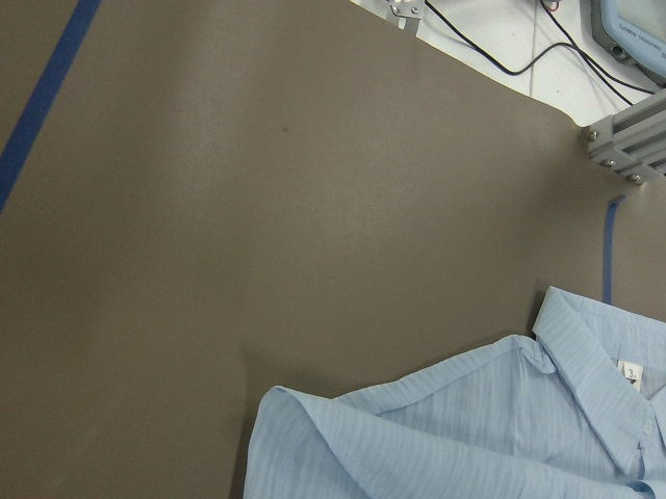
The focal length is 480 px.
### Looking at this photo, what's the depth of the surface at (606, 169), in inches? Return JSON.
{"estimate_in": 16}

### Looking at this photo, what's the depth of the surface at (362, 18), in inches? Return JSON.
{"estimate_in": 13}

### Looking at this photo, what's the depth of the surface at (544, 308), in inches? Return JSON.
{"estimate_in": 13}

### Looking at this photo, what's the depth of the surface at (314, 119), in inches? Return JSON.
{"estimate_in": 12}

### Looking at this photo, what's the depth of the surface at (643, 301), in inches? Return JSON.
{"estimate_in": 16}

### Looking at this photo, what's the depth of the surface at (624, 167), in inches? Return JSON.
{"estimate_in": 16}

